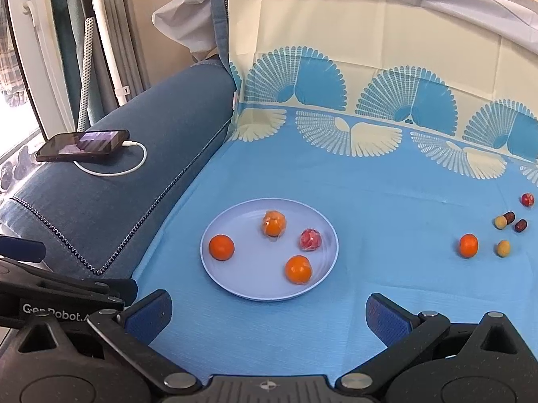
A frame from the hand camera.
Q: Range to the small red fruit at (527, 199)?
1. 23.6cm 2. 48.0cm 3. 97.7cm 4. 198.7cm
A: 2. 48.0cm
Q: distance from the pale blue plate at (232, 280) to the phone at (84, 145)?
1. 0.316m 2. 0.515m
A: 1. 0.316m
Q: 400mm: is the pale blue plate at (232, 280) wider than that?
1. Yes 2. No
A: 2. No
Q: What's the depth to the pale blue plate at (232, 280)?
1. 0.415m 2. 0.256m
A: 1. 0.415m
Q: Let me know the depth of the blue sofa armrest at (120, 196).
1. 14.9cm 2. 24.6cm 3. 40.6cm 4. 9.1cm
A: 3. 40.6cm
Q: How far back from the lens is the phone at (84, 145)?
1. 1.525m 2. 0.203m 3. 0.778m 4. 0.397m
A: 4. 0.397m
